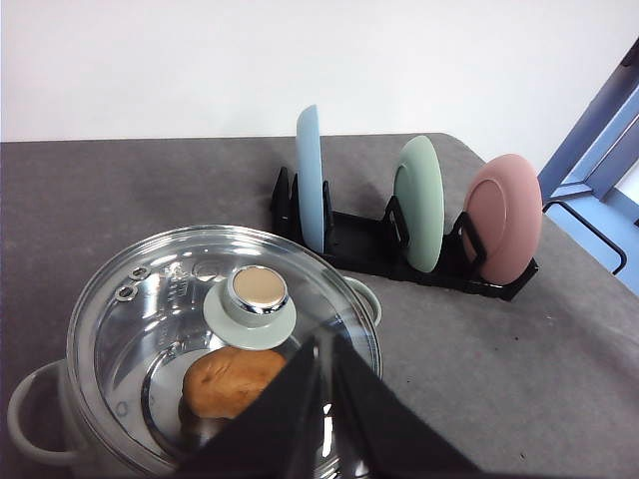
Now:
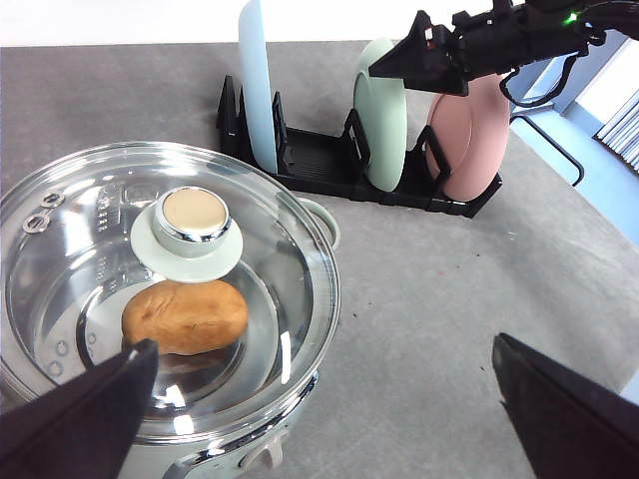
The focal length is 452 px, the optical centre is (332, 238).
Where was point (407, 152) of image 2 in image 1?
[445, 236]
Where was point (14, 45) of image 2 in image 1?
[103, 137]
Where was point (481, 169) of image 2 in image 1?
[517, 253]
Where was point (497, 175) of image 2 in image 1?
[533, 260]
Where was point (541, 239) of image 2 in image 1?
[581, 325]
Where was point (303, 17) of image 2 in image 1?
[349, 114]
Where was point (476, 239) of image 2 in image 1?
[515, 322]
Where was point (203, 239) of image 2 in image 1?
[264, 311]
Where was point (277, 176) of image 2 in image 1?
[324, 256]
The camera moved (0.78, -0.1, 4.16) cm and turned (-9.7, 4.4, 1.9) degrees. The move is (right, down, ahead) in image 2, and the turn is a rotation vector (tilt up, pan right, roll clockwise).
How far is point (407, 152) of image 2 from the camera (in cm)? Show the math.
Match in image 1: (445, 236)
Lens distortion: small
With the camera's turn undone = (445, 236) rotated by (9.7, -4.4, -1.9) degrees = (409, 156)
Shift in y = 156 - 152 = 4 px, too small to triangulate
Depth ≈ 75.1 cm
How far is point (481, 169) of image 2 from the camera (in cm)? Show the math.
Match in image 1: (517, 253)
Lens distortion: small
With the camera's turn undone = (517, 253) rotated by (9.7, -4.4, -1.9) degrees = (478, 171)
Shift in x = 478 - 481 = -3 px, too small to triangulate
Depth ≈ 60.1 cm
